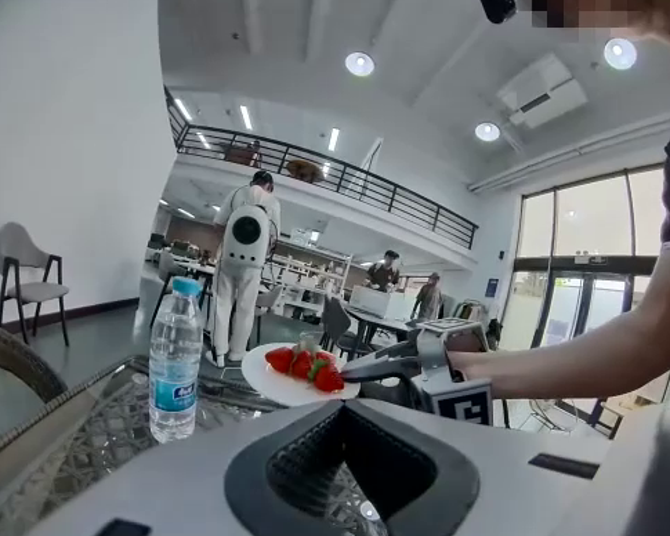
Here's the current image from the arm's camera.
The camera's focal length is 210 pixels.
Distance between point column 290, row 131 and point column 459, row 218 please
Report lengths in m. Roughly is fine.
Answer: Point column 290, row 131 and point column 459, row 218 sit about 5.3 m from each other.
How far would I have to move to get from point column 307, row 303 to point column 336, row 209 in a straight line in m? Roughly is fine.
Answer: The direct distance between point column 307, row 303 and point column 336, row 209 works out to 2.0 m.
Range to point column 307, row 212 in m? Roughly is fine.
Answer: The camera depth at point column 307, row 212 is 4.7 m.
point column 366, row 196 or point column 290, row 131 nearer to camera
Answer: Between point column 366, row 196 and point column 290, row 131, the one closer to the camera is point column 366, row 196.
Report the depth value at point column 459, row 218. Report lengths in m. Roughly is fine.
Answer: Point column 459, row 218 appears at a camera distance of 4.8 m.
